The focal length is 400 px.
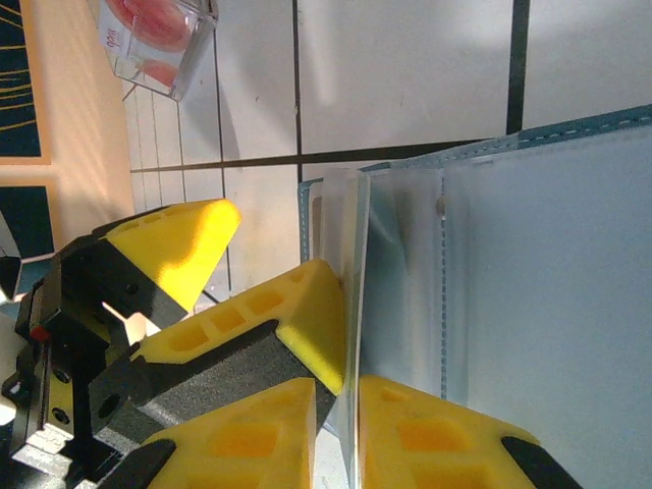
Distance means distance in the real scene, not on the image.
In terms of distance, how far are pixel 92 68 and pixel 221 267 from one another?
1.740ft

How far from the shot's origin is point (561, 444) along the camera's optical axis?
0.086 m

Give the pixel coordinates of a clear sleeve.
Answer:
[354,305]

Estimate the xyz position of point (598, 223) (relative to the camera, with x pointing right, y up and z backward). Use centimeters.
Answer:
(5.0, 0.5, -7.4)

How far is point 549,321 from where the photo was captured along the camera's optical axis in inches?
3.34

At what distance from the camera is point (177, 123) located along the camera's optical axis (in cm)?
33.6

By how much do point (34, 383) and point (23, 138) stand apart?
61.6 cm

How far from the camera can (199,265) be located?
0.213 metres

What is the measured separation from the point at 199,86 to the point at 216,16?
5.5cm

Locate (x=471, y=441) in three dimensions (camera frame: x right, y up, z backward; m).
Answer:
(0.023, -0.030, -0.062)

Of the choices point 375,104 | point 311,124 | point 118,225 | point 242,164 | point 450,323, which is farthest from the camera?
point 242,164

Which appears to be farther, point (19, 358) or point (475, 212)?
point (19, 358)

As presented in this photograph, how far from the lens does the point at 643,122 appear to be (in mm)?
69

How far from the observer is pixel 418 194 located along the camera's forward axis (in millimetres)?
108

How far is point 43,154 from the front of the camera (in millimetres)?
601

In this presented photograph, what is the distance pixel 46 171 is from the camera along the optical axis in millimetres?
607

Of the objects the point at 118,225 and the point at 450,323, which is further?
the point at 118,225

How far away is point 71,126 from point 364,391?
70.1 centimetres
